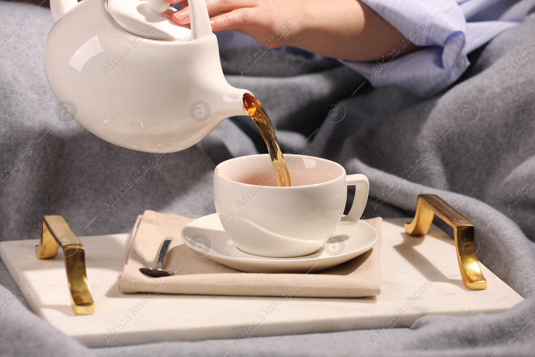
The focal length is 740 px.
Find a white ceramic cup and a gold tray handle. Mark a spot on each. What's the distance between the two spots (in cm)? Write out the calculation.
White ceramic cup: at (285, 206), depth ≈ 54.6 cm
Gold tray handle: at (73, 259), depth ≈ 52.9 cm
Difference across the image ≈ 15.8 cm
Depth difference = 54.6 - 52.9 = 1.7 cm
Distance = √(difference across the image² + depth difference²) = √(15.8² + 1.7²) = 15.9 cm
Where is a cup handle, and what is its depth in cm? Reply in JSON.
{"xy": [358, 197], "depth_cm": 60.8}
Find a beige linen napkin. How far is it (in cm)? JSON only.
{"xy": [232, 279], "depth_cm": 54.5}
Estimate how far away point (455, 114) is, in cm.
74.6
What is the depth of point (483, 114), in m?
0.732
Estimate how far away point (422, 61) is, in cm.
77.6
